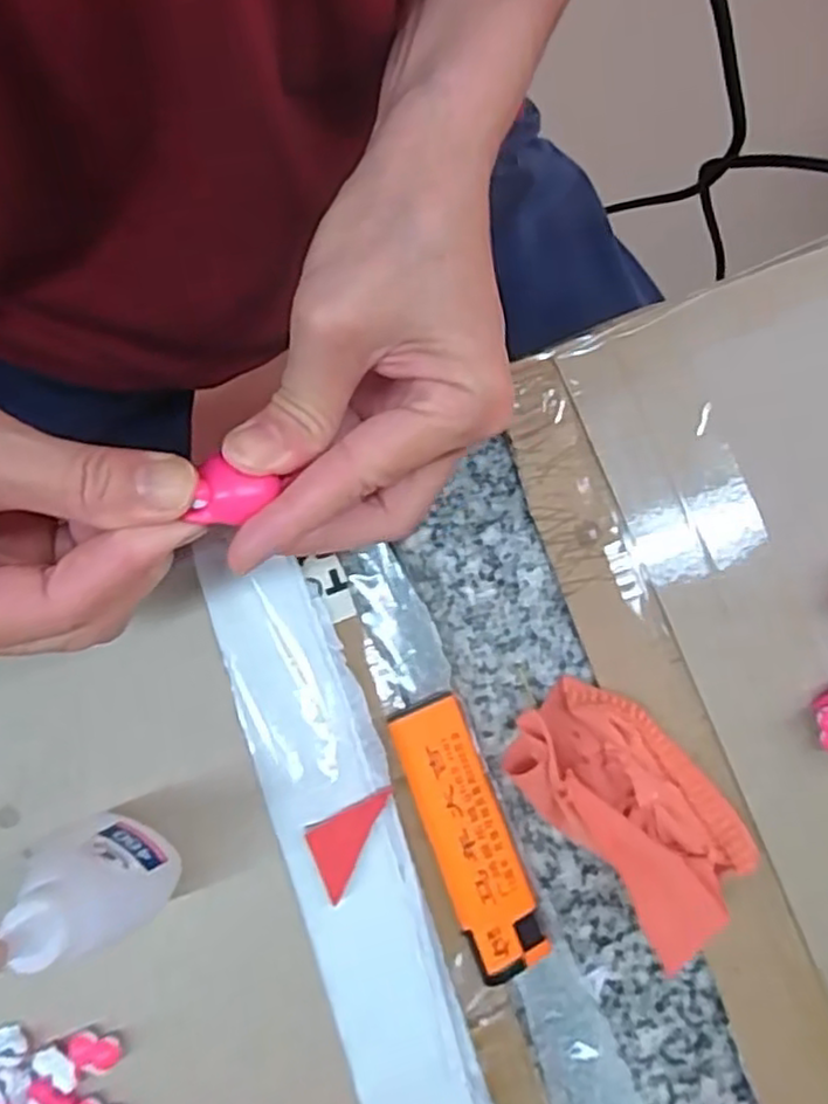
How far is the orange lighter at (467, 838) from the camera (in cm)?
24.8
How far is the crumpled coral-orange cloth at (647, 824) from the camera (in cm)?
24.1
